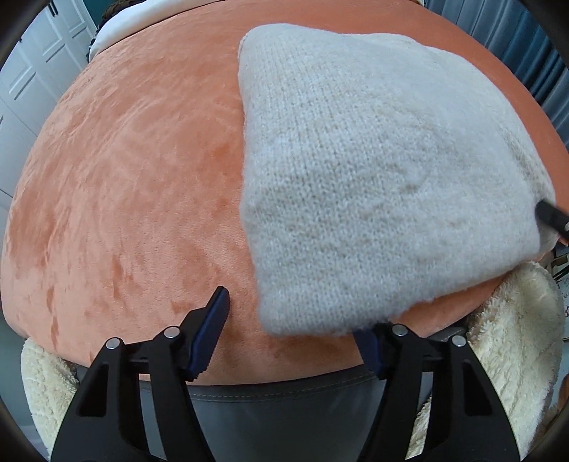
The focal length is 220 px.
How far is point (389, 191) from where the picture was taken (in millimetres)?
83

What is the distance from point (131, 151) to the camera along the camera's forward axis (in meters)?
0.179

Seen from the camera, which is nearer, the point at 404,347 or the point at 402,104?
the point at 404,347

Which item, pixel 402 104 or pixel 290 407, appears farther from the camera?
pixel 290 407

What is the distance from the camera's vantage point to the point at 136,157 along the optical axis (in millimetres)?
175

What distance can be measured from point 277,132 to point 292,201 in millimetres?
33

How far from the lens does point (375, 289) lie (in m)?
0.081

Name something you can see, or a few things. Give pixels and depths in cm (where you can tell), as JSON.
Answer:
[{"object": "grey seat", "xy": [285, 409], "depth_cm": 13.8}, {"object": "folded cream knitted garment", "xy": [373, 171], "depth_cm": 8.3}, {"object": "cream fleece throw", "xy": [512, 338]}, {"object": "orange plush cushion", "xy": [125, 185], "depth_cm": 16.5}]

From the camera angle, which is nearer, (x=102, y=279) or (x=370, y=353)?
(x=370, y=353)

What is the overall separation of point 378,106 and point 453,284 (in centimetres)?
9.6

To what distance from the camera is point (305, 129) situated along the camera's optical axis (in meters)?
0.087

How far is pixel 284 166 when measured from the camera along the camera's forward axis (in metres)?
0.086

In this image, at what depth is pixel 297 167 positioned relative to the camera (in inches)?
3.32

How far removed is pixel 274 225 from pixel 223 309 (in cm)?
5.9

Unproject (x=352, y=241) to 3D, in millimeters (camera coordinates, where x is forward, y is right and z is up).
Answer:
(83, 27, -3)

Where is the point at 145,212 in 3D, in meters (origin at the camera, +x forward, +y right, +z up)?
(0.153, -0.114, 0.016)

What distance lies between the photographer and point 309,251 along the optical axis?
8.5 centimetres

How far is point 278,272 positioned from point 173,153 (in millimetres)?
155
